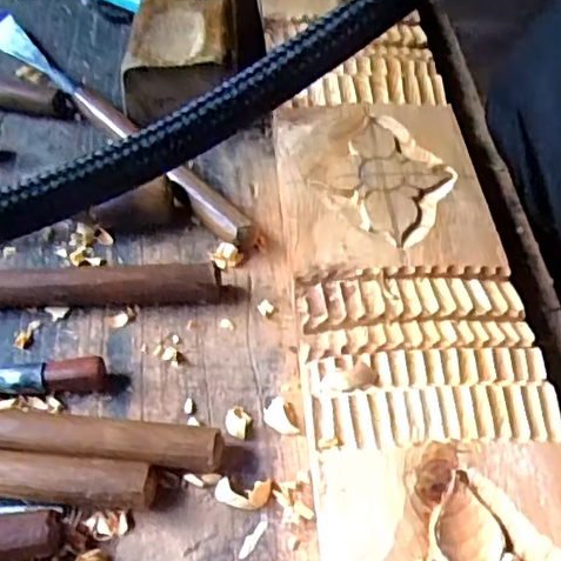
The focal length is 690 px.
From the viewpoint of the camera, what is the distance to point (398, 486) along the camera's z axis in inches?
9.85

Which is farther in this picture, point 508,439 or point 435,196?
point 435,196

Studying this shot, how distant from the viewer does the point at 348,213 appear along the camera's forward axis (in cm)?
33.6

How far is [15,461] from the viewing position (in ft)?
0.875

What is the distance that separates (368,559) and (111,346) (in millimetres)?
153

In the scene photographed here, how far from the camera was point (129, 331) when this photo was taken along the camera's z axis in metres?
0.324

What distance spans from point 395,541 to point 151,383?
0.128 m

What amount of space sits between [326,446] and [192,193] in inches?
6.28

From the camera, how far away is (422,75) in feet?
1.345

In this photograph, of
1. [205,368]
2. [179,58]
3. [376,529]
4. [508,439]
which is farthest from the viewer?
[179,58]

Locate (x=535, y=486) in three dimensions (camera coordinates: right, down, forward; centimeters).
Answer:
(9.4, 7.6, 25.4)

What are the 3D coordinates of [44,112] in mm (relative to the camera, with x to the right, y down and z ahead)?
(-143, -102, 416)

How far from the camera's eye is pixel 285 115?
0.381 m

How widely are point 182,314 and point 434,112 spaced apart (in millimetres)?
182

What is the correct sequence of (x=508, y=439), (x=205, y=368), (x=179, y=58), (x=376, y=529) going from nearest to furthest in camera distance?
(x=376, y=529)
(x=508, y=439)
(x=205, y=368)
(x=179, y=58)

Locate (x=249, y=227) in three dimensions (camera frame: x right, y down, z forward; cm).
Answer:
(-1.5, -2.6, 34.4)

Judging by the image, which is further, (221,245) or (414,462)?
(221,245)

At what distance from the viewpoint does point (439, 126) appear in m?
0.381

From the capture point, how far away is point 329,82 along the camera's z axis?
39.7cm

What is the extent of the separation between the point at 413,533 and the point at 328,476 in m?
0.035

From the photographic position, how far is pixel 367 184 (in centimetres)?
34.6

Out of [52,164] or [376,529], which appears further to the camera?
[52,164]

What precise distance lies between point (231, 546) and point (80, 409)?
3.54 inches
